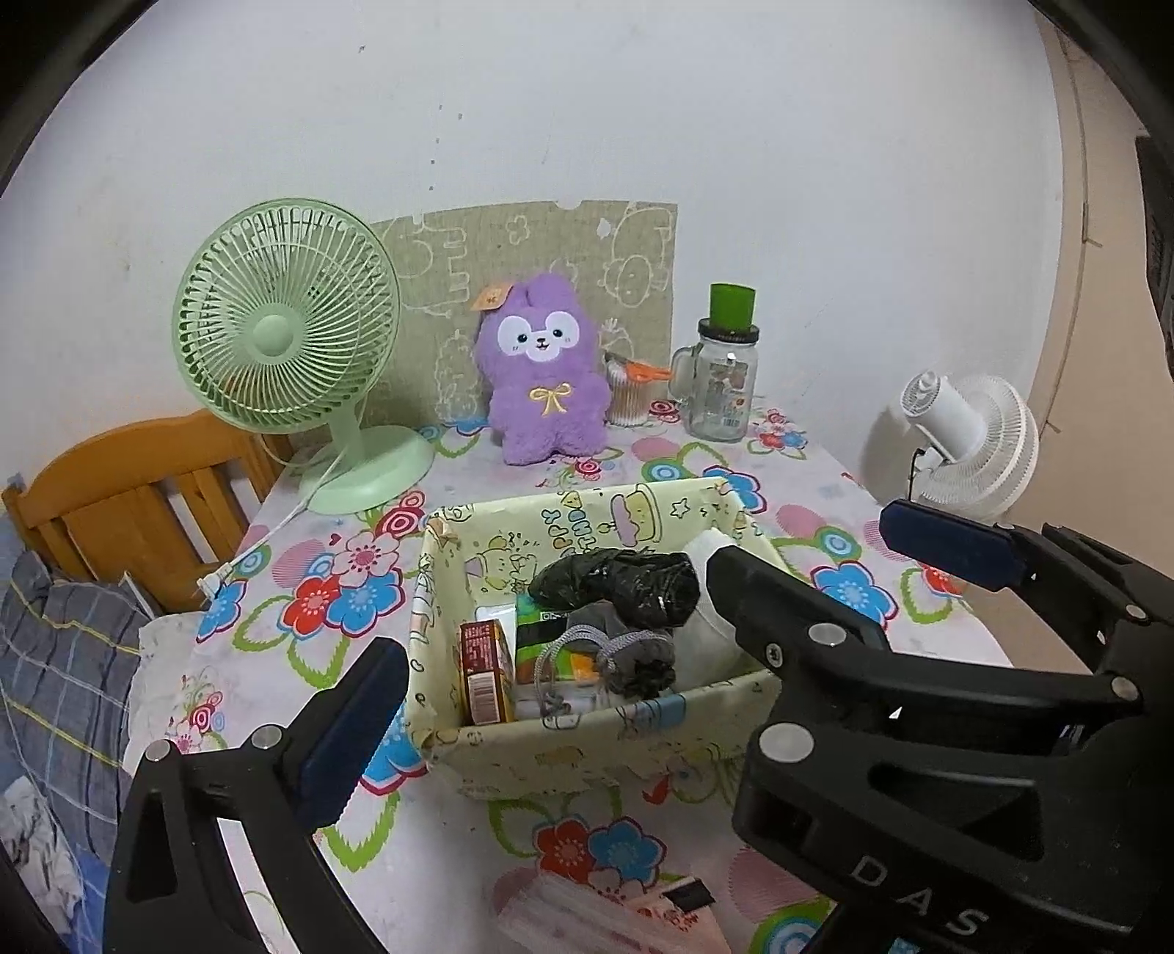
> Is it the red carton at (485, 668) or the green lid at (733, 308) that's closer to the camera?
Closer: the red carton
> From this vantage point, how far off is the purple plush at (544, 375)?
18.1 inches or so.
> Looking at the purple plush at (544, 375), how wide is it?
Looks like 5.0 inches.
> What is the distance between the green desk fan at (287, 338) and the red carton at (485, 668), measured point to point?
Approximately 11.4 inches.
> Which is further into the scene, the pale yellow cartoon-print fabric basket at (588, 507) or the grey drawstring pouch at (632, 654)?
That's the pale yellow cartoon-print fabric basket.
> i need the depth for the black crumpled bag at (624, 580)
Around 9.1 inches.
